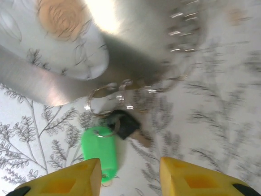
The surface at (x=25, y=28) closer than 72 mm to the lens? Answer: No
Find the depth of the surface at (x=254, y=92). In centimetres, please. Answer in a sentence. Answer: The z-distance from the camera to the surface at (x=254, y=92) is 12.8 cm.
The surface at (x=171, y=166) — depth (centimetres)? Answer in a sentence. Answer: From the viewpoint of this photo, the surface at (x=171, y=166) is 7.7 cm away.
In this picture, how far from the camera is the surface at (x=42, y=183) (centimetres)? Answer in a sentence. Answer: Along the camera's viewing axis, the surface at (x=42, y=183) is 6.6 cm out.
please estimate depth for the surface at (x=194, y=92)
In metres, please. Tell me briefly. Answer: The depth of the surface at (x=194, y=92) is 0.123 m.
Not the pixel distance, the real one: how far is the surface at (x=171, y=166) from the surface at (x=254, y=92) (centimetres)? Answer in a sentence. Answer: The direct distance between the surface at (x=171, y=166) and the surface at (x=254, y=92) works out to 9.5 cm.
